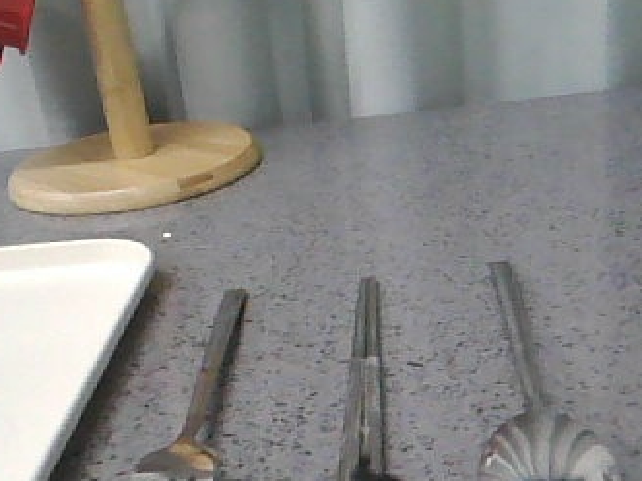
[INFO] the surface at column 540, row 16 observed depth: 64 centimeters
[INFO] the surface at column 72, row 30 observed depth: 66 centimeters
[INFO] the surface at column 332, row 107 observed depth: 67 centimeters
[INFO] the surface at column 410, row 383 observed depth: 32 centimeters
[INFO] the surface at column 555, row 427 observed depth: 27 centimeters
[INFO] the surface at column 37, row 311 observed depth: 41 centimeters
